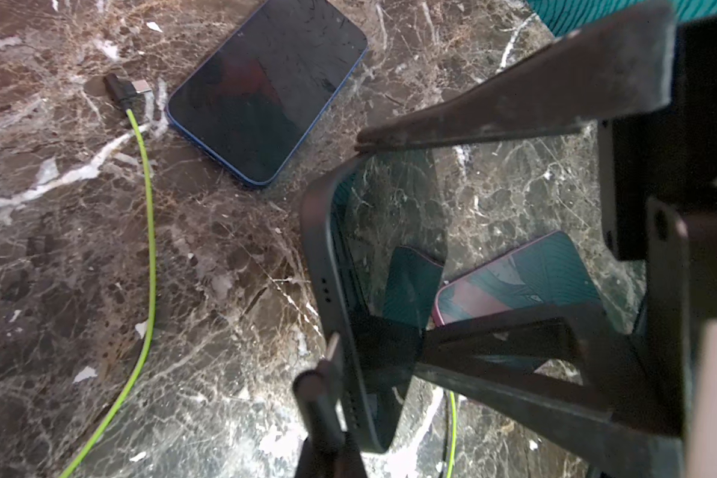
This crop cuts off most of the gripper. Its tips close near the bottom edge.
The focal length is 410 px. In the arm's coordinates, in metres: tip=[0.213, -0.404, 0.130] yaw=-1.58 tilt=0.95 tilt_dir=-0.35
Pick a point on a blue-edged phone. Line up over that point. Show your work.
Blue-edged phone: pixel (249, 104)
Spot straight below the gripper: (330, 453)
Error right in the picture ≈ -0.007 m
Error up in the picture ≈ 0.165 m
Picture right, in the arm's axes = (cos(yaw), sin(yaw)) = (cos(-1.58), sin(-1.58)) = (-0.009, -1.000)
Picture up, in the arm's axes = (-sin(yaw), cos(yaw)) = (1.000, -0.009)
Move = error right * picture right + error up * picture up = -0.007 * (-0.009, -1.000) + 0.165 * (1.000, -0.009) = (0.165, 0.006) m
Goal = tip + move = (0.213, -0.404) + (0.165, 0.006) = (0.378, -0.398) m
Length of the move = sqrt(0.165^2 + 0.006^2) = 0.165 m
Lined up to begin with (within 0.02 m)? 0.165 >= 0.02, so no
